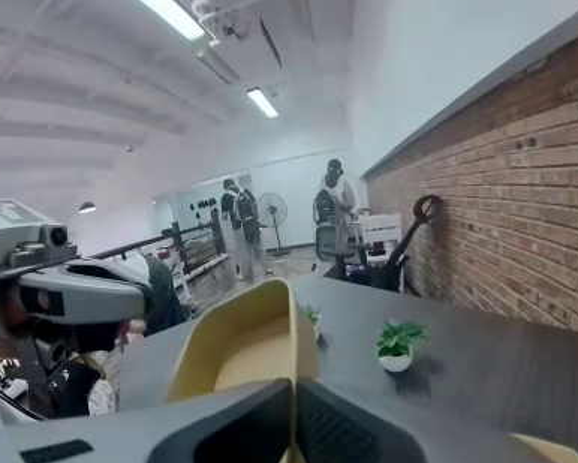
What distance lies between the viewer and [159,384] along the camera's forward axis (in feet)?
1.331

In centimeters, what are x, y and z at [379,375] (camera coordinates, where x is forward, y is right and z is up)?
(34.2, 16.8, -26.0)

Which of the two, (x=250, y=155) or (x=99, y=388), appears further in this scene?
(x=250, y=155)

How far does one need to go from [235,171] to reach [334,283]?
196.02 inches

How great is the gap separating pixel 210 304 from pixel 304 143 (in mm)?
3931

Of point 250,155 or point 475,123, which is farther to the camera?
point 250,155

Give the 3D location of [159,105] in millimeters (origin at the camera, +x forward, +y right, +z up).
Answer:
(3881, -2483, 2507)

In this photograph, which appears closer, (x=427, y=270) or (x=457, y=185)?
(x=457, y=185)

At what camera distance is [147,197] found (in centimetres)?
510.7

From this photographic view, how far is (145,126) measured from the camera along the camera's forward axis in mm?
4230

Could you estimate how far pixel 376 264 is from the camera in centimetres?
215.8

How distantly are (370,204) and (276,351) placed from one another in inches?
184.35

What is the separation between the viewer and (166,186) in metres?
5.268

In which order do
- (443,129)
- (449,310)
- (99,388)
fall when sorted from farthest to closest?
(443,129) > (99,388) > (449,310)

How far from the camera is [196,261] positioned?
185.04 inches

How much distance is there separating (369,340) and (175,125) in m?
5.881

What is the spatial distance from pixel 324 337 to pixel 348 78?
4.318 m

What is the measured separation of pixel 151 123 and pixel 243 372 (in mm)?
5413

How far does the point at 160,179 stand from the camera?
17.075 feet

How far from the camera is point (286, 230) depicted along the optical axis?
17.594ft

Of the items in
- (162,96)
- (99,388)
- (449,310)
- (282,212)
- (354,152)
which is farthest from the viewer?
(282,212)

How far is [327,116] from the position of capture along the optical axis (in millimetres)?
4834

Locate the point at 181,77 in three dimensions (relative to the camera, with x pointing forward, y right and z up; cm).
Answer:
(320.0, -170.7, 253.8)
